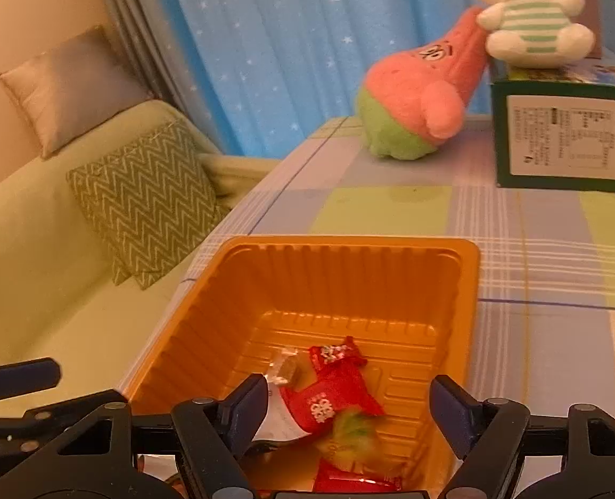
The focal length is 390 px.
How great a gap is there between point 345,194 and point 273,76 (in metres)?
0.770

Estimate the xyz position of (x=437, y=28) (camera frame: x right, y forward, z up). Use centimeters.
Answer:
(25.8, 71.5, 47.1)

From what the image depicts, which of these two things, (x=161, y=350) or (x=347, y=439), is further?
(x=161, y=350)

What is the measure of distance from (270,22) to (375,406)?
3.366 ft

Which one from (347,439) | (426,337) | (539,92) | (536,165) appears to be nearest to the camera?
(347,439)

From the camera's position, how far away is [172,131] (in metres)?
1.153

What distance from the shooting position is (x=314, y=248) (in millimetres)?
314

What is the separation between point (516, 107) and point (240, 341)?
353mm

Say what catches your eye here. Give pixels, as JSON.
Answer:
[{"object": "small clear-wrapped candy", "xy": [286, 369]}]

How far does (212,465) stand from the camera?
0.065 metres

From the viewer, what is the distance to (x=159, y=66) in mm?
1269

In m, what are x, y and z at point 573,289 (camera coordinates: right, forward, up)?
(0.219, 0.277, -0.029)

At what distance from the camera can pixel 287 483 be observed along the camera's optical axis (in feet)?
0.744

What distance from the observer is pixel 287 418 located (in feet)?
0.801

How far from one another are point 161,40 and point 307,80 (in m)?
0.594

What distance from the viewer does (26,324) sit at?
3.322 ft

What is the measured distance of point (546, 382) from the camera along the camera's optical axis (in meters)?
0.227

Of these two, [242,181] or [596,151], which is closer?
[596,151]
